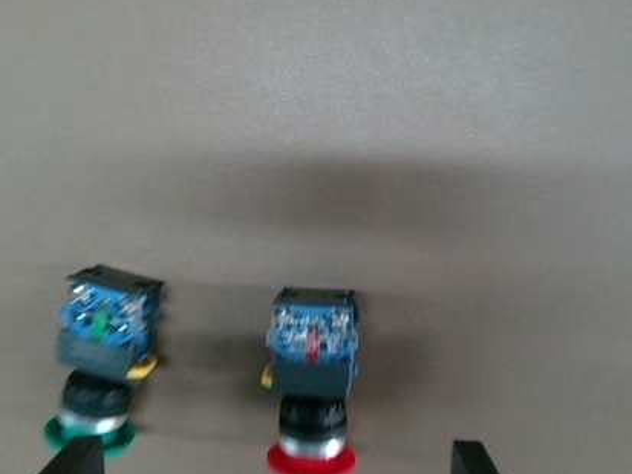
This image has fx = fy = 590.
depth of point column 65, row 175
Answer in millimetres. The depth is 264 millimetres.
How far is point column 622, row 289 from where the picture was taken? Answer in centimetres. About 25 centimetres from the camera.
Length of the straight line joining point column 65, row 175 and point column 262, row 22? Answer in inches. Best guess: 4 inches.
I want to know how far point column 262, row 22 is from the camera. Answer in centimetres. Depth: 24 centimetres.
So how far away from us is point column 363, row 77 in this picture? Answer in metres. Maybe 0.24 metres.
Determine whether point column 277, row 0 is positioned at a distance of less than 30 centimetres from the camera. Yep
